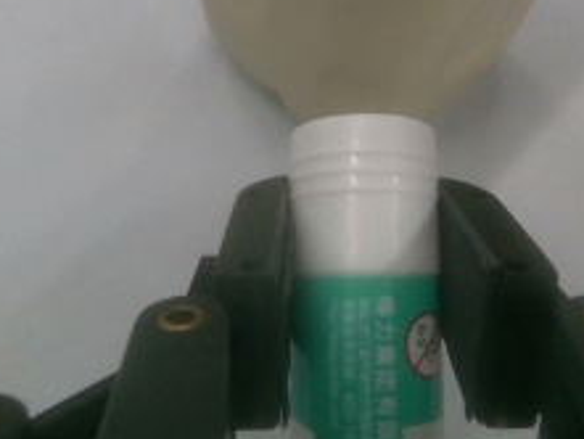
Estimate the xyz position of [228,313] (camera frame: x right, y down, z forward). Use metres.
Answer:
(-0.008, 0.012, 0.075)

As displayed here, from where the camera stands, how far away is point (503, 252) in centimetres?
7.7

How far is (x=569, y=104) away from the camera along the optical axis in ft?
0.595

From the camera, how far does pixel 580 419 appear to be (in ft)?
0.214

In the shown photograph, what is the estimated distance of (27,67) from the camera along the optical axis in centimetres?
18.1

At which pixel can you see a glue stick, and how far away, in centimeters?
(363, 310), 7.9 centimeters

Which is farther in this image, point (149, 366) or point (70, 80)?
point (70, 80)

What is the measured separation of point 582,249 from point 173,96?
12.9 centimetres

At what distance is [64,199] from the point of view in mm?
163

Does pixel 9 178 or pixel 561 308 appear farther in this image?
pixel 9 178

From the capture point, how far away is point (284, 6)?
129 mm

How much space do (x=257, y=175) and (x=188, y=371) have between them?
10.9cm

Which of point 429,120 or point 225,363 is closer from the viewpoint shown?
point 225,363

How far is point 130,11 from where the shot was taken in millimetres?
192

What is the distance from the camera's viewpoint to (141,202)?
0.163 m

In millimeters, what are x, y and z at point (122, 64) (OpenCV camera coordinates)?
(-54, -50, 183)

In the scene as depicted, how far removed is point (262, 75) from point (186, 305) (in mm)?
105

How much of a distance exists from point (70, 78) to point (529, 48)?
0.152m
